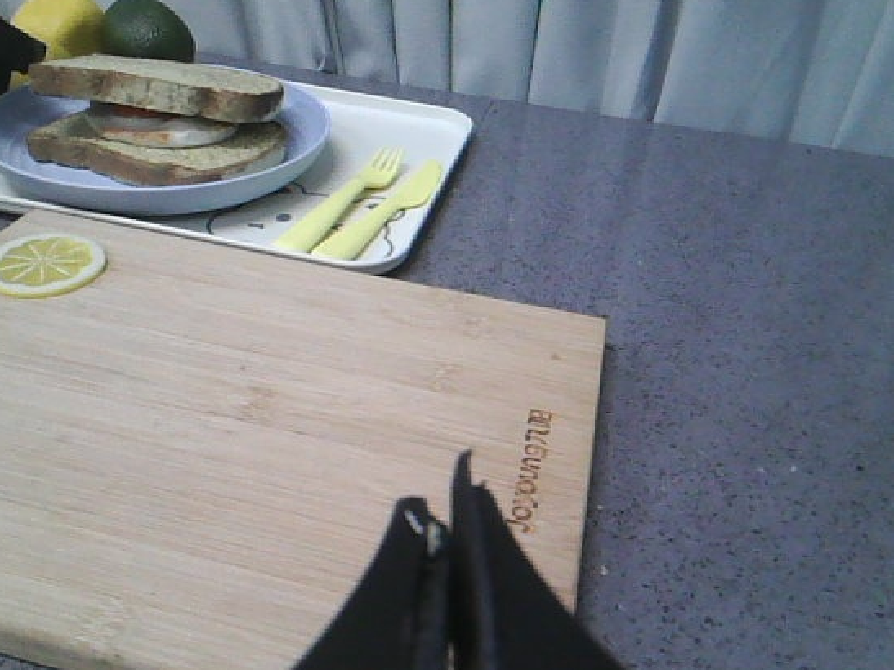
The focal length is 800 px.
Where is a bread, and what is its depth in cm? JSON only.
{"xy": [67, 142], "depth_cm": 51.4}
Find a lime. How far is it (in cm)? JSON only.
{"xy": [139, 26], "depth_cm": 62.5}
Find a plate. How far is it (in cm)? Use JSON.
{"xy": [2, 126], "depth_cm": 53.5}
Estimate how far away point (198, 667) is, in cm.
24.6
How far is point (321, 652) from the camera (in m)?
0.08
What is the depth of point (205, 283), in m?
0.41
